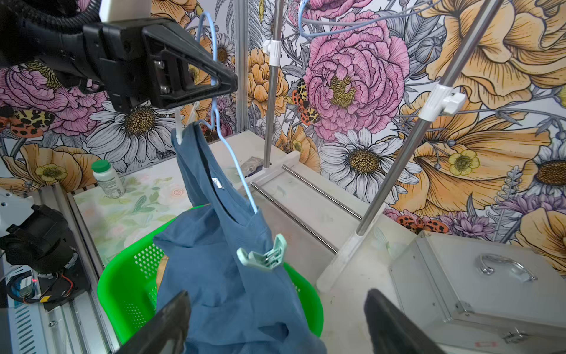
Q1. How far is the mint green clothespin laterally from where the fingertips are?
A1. Left by 0.010 m

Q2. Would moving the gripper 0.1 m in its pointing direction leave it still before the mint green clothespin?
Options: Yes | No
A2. No

